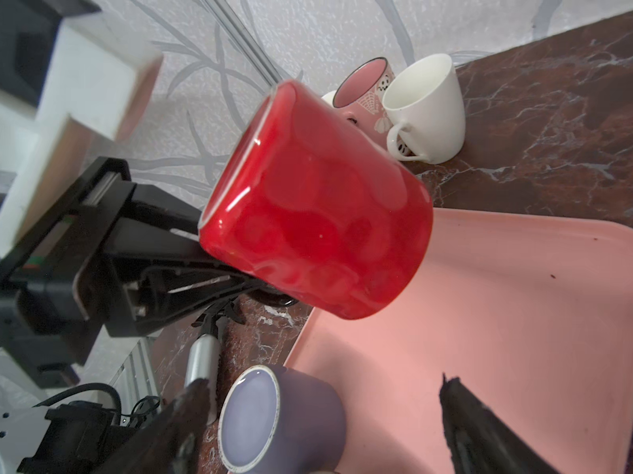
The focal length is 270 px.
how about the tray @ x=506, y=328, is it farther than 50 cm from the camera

No

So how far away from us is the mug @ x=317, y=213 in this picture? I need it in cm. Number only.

10.2

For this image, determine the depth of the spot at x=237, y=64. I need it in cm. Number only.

72.6

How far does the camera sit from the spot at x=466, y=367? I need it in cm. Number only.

22.0

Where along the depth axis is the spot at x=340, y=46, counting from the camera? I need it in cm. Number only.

59.1

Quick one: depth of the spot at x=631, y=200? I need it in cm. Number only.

21.1

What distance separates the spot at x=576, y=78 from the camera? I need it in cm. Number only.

29.7

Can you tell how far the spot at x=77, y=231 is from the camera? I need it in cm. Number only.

11.6

